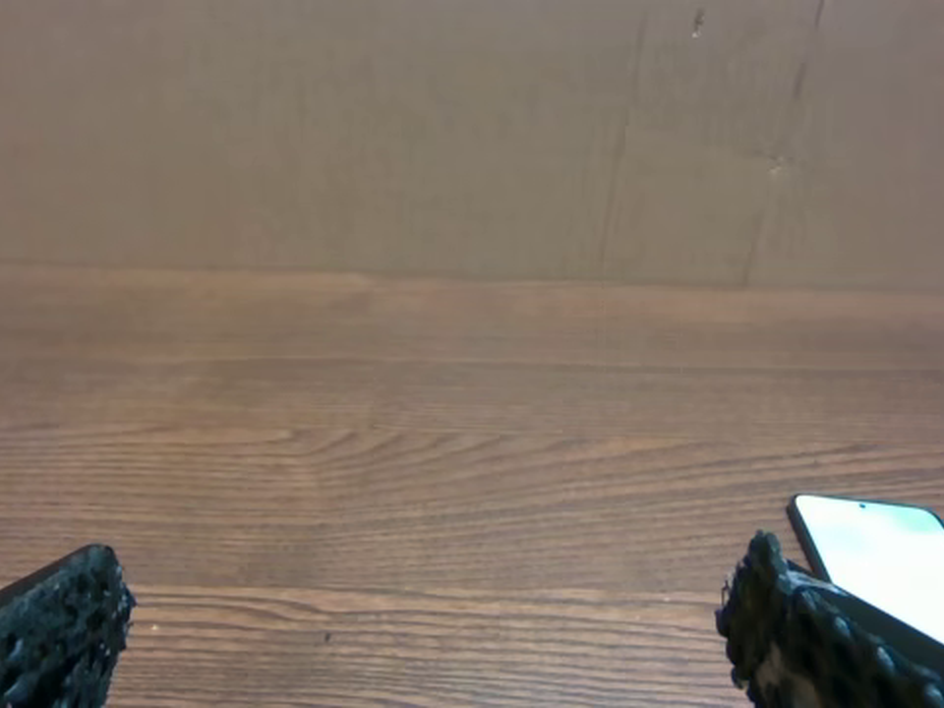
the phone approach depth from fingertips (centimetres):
17.4
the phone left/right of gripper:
right
